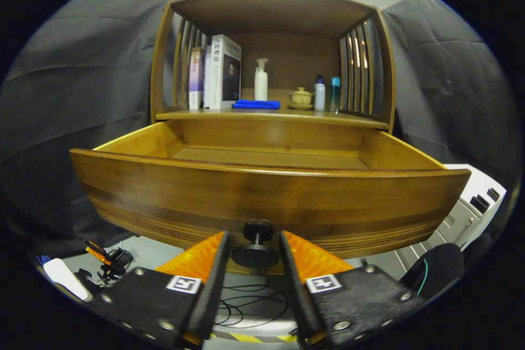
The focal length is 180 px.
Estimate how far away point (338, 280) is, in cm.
6.1
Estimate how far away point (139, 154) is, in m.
0.301
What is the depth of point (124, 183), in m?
0.175
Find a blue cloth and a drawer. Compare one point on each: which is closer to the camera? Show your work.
Blue cloth: pixel (244, 103), depth ≈ 54.3 cm
Drawer: pixel (174, 200), depth ≈ 17.0 cm
Comparison: 17.0 < 54.3
Closer: drawer
